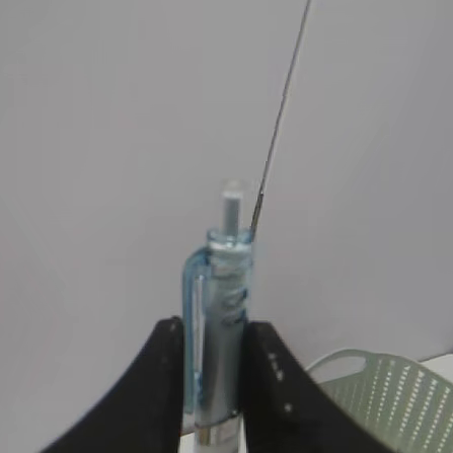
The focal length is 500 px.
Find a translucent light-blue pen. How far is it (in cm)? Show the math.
Position in the image: (220, 334)
Edge pixels: (185, 332), (242, 336)
Span in the image = sqrt((242 - 185)^2 + (336 - 332)^2) = 57 px
True span ≈ 1.3 cm
Depth = focal length * true span / span in the image = 500 * 1.3 / 57 = 11.4 cm
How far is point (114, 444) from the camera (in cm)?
7.0
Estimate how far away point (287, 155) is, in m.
0.373
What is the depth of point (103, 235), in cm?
31.5
